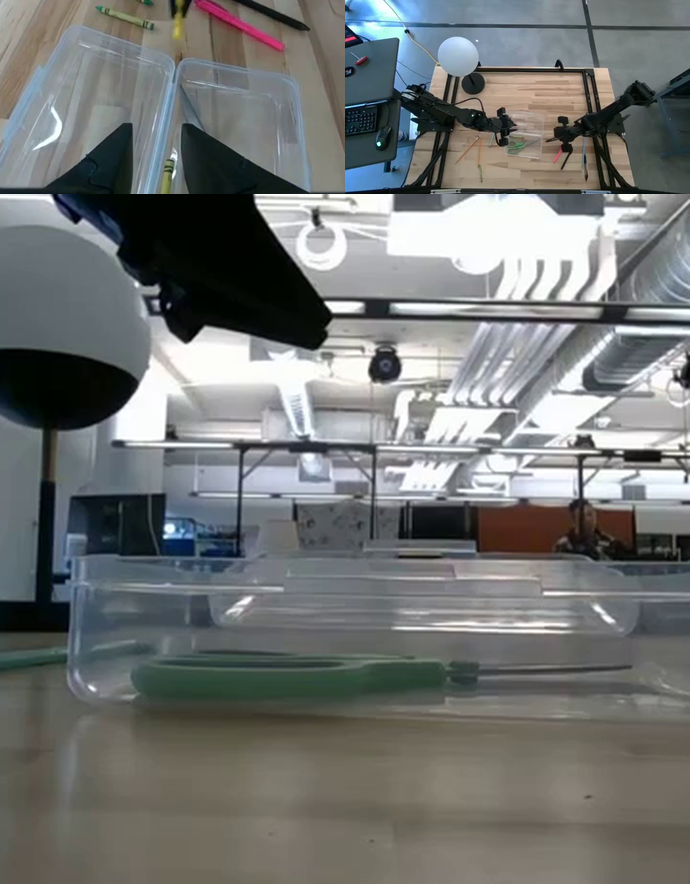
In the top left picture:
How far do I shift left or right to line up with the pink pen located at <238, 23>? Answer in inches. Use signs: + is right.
5.3

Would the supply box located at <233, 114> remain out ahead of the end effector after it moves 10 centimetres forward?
Yep.

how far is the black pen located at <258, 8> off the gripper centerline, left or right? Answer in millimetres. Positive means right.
176

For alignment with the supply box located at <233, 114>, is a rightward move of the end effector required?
Yep.

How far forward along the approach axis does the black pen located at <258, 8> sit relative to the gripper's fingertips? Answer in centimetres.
33.1

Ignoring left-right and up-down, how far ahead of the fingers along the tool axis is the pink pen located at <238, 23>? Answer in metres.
0.300

